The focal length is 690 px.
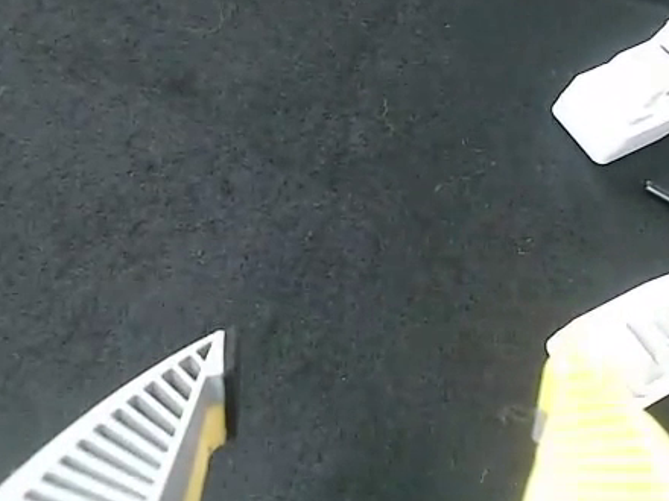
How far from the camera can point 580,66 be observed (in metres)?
0.28

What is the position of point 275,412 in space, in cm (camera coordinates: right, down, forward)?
(-1.7, 4.6, 20.0)

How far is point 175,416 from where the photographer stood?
0.11 metres

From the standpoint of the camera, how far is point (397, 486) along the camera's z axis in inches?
7.80

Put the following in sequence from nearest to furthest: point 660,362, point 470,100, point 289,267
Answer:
point 660,362 < point 289,267 < point 470,100

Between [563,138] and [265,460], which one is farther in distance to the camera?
[563,138]

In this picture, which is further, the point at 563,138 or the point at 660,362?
the point at 563,138

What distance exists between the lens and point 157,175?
225 millimetres

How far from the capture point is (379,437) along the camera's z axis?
203 mm

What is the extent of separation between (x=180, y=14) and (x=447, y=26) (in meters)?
0.10

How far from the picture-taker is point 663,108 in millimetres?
247

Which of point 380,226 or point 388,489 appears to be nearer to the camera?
point 388,489

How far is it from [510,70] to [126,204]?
0.15 metres

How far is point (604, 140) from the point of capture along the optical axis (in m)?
0.25

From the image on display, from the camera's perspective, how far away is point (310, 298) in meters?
0.22

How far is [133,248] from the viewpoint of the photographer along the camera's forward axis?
0.21 meters

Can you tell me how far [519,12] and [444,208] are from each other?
0.334ft

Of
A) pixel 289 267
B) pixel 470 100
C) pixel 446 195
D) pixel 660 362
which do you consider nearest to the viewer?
pixel 660 362

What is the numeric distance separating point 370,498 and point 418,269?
72mm

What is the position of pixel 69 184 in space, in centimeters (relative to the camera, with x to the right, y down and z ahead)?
(-8.6, -2.1, 21.7)

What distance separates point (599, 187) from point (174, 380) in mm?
191

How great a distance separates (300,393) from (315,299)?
0.03 meters

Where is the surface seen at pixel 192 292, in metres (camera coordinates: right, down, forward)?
(-0.044, 0.013, 0.210)
